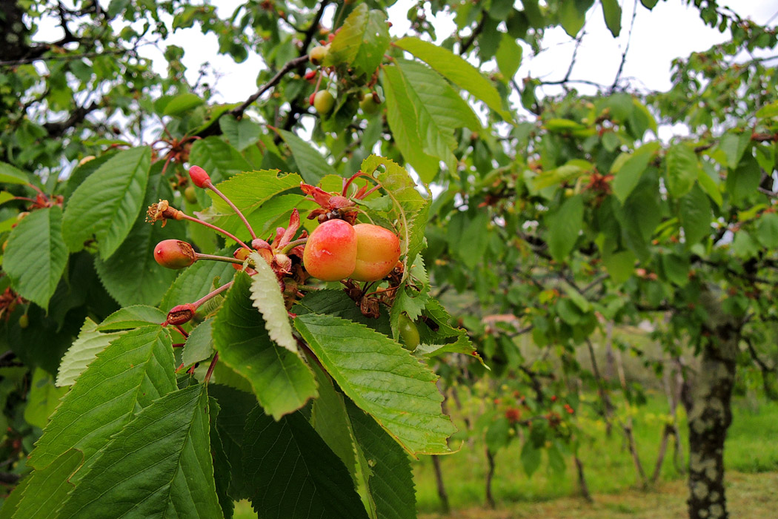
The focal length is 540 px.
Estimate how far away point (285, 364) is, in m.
0.15
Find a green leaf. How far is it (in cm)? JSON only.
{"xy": [376, 377], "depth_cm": 15.1}
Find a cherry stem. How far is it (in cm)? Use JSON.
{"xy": [215, 229], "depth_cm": 19.3}
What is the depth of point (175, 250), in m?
0.18
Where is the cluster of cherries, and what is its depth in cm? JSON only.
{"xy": [292, 252], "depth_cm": 18.3}
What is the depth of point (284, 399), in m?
0.14
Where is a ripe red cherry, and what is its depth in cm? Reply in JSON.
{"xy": [330, 250], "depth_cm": 15.9}
